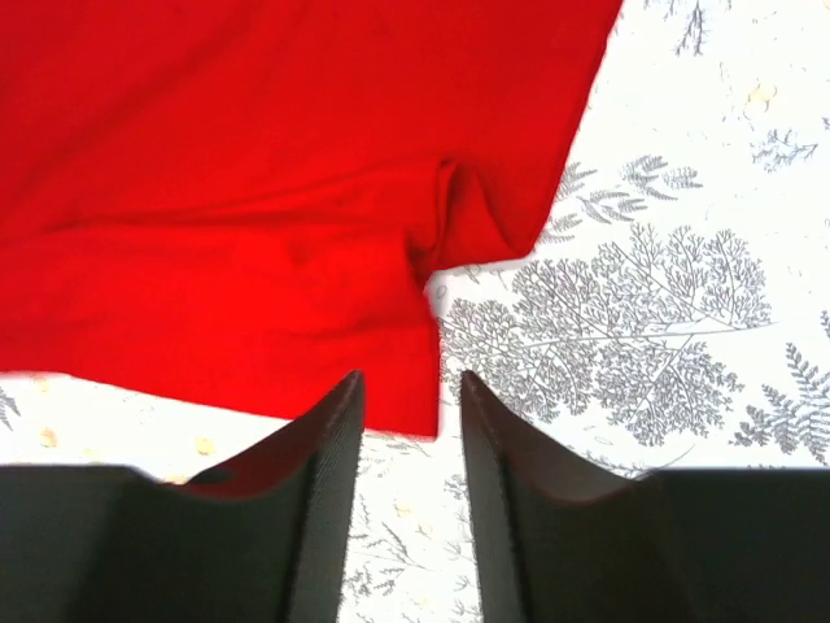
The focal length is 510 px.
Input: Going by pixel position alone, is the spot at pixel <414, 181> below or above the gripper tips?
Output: above
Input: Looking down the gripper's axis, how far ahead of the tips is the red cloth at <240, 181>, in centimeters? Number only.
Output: 13.8
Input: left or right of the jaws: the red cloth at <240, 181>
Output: left
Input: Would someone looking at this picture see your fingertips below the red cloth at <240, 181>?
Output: yes
